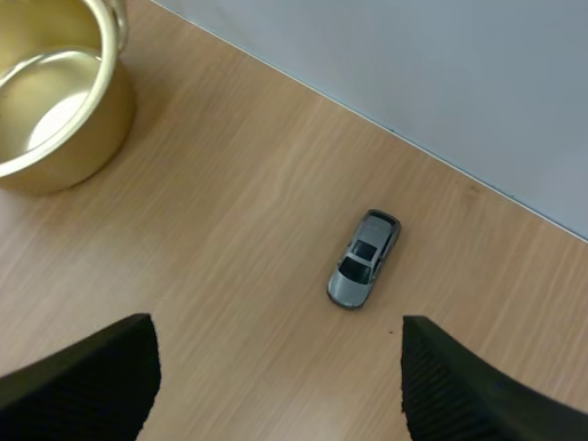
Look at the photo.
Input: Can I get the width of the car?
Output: 1.0 inches
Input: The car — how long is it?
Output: 2.6 inches
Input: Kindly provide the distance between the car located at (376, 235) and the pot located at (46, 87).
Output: 11.6 inches
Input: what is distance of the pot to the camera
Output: 14.0 inches
